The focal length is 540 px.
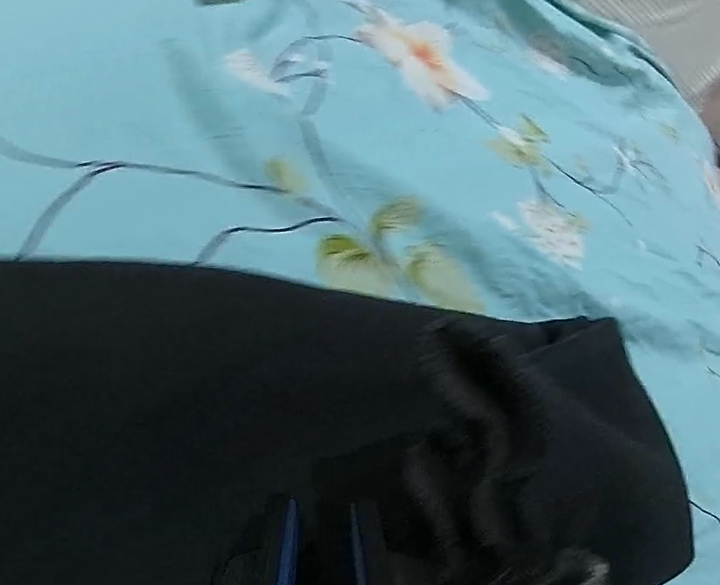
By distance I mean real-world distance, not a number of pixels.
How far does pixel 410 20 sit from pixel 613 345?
0.289 m

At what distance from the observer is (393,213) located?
22.8 centimetres

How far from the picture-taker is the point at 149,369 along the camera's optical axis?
0.115 metres

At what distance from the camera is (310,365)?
0.138m

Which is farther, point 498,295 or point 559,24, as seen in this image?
point 559,24

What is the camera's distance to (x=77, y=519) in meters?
0.094

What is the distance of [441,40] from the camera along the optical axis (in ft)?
1.258

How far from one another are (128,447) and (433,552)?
0.070 m

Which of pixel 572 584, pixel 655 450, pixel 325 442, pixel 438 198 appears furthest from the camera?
pixel 438 198

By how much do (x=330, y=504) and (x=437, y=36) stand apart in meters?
0.370

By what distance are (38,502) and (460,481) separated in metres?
0.089

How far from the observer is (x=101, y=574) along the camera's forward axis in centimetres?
9.2

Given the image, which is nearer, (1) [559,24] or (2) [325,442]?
(2) [325,442]

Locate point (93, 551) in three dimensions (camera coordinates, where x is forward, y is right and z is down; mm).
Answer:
(93, -56, 53)

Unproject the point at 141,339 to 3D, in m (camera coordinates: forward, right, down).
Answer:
(0.117, -0.050, 0.010)

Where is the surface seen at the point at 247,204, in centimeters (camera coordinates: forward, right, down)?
(19.1, -4.0, -3.2)

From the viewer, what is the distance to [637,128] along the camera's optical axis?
1.783ft

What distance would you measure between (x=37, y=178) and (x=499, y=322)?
17.4 centimetres

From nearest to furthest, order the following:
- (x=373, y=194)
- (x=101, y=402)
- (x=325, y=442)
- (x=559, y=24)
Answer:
(x=101, y=402) < (x=325, y=442) < (x=373, y=194) < (x=559, y=24)

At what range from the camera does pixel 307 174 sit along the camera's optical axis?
0.214m

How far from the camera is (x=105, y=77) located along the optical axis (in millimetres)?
189

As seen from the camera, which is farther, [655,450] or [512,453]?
[655,450]

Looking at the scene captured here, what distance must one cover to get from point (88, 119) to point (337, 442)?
14.6 centimetres
